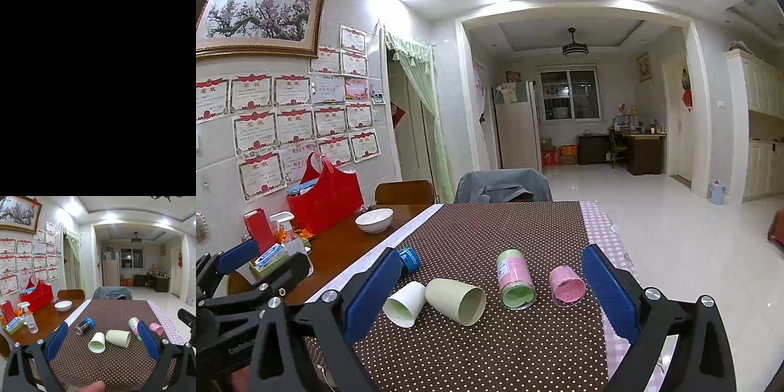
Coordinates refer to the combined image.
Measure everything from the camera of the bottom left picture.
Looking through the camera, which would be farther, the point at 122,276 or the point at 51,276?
the point at 122,276

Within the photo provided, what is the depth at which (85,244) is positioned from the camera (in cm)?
242.9

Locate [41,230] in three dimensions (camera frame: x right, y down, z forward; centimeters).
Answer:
(-86.0, -96.2, 95.9)

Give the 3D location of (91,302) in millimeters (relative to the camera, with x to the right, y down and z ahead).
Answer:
(-72, 91, 972)

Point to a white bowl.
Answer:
[63,306]

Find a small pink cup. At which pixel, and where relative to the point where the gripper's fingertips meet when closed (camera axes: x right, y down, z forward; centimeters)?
[156,328], offset (29.5, 13.6, 25.3)

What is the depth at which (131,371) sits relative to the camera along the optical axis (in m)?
0.241

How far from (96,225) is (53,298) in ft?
8.132

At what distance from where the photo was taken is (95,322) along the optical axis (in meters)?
0.599

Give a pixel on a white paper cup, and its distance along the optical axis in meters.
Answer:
[97, 342], 0.377 meters

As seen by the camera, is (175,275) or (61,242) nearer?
(61,242)

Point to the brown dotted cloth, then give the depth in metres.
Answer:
(109, 365), 0.285 metres

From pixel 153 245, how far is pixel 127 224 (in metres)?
3.236

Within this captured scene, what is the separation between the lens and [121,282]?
4.811m

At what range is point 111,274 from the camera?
4052 mm

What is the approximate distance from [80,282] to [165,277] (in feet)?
11.841

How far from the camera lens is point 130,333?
1.299 feet

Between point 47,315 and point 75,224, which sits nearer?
point 47,315

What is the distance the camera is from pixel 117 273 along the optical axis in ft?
13.101

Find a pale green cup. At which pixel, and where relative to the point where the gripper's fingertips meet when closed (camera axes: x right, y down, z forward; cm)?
(119, 338), offset (8.5, 15.2, 23.3)

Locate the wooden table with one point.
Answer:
(45, 316)

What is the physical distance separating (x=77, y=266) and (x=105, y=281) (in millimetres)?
1948

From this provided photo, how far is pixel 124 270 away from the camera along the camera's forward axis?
5.100m
